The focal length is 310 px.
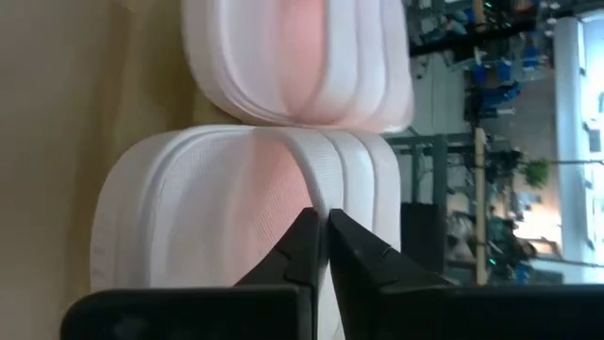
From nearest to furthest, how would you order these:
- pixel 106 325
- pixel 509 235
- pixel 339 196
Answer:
pixel 106 325 → pixel 339 196 → pixel 509 235

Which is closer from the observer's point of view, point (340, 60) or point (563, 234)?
point (340, 60)

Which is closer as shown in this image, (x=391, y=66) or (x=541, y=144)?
(x=391, y=66)

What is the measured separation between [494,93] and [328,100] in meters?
5.364

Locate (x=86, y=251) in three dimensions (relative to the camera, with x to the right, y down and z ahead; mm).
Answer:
(-98, 38, 140)

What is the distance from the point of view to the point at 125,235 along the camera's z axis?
3.84 inches

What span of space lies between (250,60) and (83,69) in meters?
0.079

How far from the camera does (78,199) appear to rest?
0.137m

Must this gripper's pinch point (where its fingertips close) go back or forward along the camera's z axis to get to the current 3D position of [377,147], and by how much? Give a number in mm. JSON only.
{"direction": "forward", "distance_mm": 31}

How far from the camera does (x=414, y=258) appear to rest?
2.225 meters

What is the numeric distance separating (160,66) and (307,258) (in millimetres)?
151

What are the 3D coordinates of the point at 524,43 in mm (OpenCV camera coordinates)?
(3237, -1793, 4405)

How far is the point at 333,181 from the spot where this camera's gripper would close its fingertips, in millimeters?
14

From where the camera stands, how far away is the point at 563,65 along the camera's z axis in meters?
4.112

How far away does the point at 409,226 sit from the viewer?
2.290 meters

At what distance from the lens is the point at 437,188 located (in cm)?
251.7

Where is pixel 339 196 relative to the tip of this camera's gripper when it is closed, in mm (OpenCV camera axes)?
(4, -8, 3)

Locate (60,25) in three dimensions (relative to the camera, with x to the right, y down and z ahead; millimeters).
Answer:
(-104, -61, 132)

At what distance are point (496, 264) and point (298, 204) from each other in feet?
10.335

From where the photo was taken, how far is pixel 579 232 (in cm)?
359.3

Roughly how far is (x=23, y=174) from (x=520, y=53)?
223.03 inches

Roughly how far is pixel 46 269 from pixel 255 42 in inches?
5.09

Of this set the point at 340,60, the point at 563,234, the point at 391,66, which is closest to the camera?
the point at 340,60

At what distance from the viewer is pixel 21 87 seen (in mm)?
121

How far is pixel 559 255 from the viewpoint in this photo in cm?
361.4

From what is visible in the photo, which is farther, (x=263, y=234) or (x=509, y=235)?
(x=509, y=235)

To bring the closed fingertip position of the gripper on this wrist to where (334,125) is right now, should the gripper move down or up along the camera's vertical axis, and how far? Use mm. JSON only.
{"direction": "up", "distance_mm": 41}
